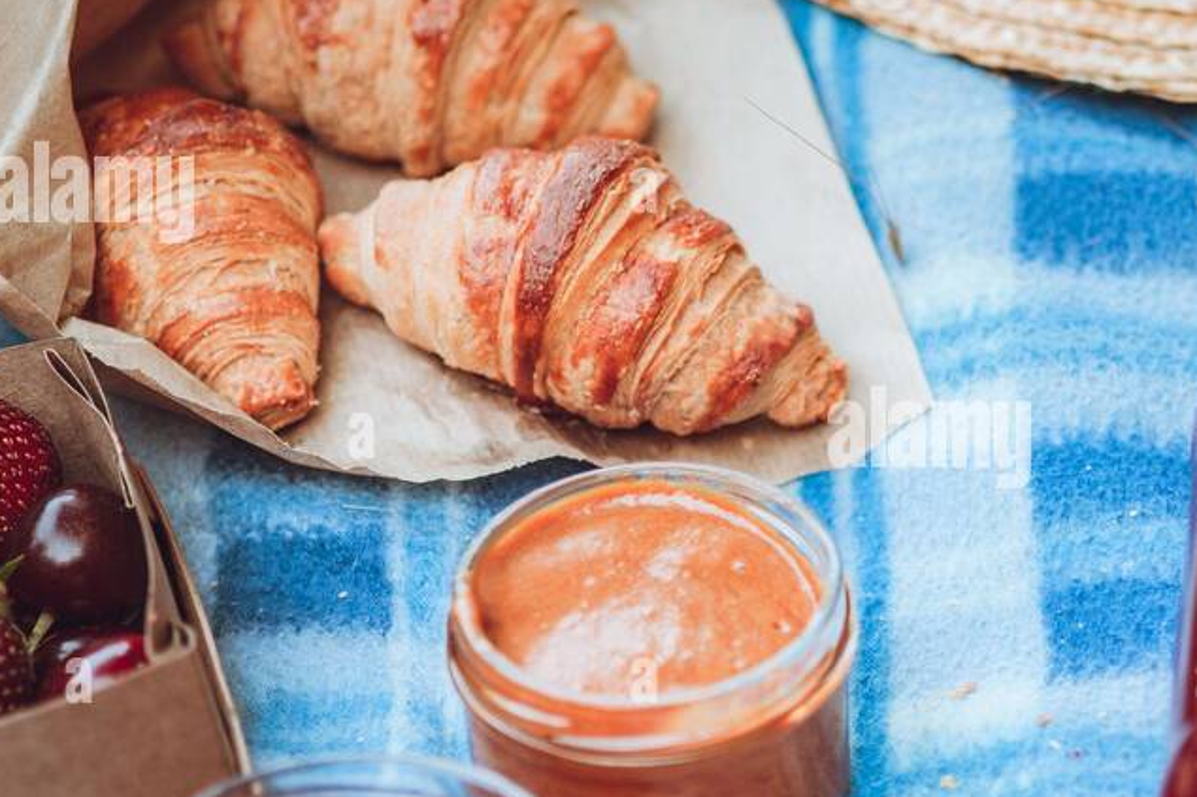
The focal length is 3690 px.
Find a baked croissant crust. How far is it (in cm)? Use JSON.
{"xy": [587, 291], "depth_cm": 85.7}
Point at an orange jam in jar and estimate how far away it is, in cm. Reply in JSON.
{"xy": [662, 675], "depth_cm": 77.1}
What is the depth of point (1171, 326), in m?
0.895
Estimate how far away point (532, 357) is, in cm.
86.2
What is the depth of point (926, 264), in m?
0.920
